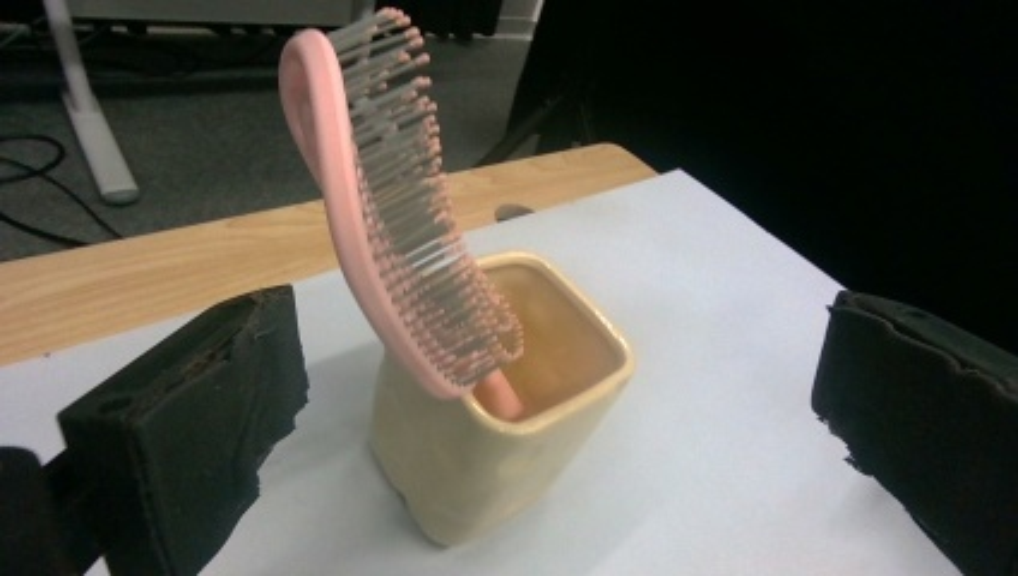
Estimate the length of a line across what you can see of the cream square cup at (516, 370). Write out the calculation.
Actual span ≈ 12.5 cm
Edge pixels: (397, 490), (587, 300)
Apparent span = √((587 − 397)² + (490 − 300)²) = 269 px
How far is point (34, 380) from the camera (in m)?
0.247
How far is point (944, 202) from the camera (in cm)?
79.2
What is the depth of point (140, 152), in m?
1.296
